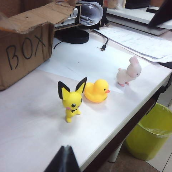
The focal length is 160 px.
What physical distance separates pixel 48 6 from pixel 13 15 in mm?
109

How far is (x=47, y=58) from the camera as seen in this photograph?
417 millimetres

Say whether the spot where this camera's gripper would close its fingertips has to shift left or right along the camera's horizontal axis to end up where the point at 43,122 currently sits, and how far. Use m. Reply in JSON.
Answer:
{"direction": "left", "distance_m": 0.057}

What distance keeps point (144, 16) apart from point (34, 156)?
2.350ft

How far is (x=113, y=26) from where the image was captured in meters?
0.750

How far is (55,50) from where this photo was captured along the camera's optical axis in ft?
1.582

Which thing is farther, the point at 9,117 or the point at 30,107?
the point at 30,107

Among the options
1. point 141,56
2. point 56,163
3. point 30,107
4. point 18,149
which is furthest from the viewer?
point 141,56

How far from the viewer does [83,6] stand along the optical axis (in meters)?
0.575

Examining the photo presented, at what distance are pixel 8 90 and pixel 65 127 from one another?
14.5 centimetres

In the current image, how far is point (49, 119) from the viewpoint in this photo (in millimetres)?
268

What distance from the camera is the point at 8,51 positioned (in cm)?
28.6

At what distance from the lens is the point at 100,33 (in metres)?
0.645

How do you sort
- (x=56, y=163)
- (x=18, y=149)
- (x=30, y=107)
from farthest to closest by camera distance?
(x=30, y=107)
(x=18, y=149)
(x=56, y=163)

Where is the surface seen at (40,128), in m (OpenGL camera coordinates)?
(-0.070, -0.066, -0.251)

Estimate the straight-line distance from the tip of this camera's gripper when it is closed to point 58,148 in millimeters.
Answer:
145

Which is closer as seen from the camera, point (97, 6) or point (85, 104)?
point (85, 104)

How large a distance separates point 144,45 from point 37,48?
0.398 metres

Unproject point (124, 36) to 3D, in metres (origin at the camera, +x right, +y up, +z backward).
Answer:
(0.152, 0.199, -0.653)

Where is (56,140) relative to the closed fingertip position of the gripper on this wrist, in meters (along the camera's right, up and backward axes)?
(-0.033, -0.042, -0.142)

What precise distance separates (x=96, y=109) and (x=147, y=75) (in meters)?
0.194

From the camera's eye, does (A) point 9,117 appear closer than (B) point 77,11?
Yes

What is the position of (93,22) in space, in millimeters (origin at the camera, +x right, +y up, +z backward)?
(28, 231, -593)

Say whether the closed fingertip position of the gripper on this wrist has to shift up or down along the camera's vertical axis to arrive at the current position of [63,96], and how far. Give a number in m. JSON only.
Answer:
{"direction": "up", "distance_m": 0.022}

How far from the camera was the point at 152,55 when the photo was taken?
0.517 metres

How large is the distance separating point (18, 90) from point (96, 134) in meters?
0.177

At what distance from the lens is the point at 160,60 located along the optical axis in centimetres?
48.6
